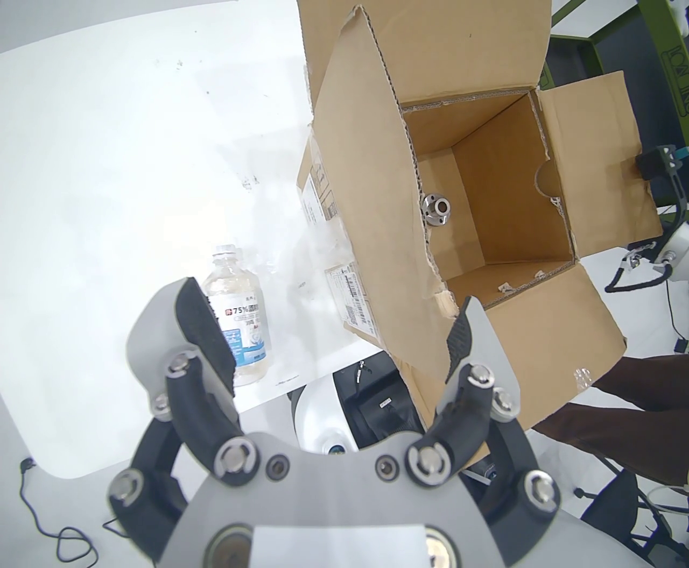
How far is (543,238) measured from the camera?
0.362m

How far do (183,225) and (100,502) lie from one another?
3.715 feet

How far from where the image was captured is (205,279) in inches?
12.87

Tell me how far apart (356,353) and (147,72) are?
20.14 inches

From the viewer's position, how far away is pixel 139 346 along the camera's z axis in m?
0.085

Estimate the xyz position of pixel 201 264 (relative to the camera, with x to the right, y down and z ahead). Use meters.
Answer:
(-0.187, -0.032, 0.356)

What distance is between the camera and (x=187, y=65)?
0.343m

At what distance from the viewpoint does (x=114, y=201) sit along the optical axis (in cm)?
32.6

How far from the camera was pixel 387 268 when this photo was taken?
19.5 centimetres

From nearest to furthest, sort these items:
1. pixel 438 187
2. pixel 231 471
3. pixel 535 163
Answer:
pixel 231 471 → pixel 535 163 → pixel 438 187

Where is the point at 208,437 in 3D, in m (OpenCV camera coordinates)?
(-0.033, 0.039, 0.065)

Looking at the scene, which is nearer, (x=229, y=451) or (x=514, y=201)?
(x=229, y=451)

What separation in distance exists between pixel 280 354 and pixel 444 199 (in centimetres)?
36.9

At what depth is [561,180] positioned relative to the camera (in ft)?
1.041

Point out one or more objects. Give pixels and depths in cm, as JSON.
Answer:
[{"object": "box wall", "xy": [365, 216], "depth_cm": 19.8}, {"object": "flange", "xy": [436, 209], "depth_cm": 42.8}]

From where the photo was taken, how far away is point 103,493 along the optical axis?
31.78 inches

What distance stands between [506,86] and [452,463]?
0.414 meters

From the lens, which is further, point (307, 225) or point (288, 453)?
point (307, 225)
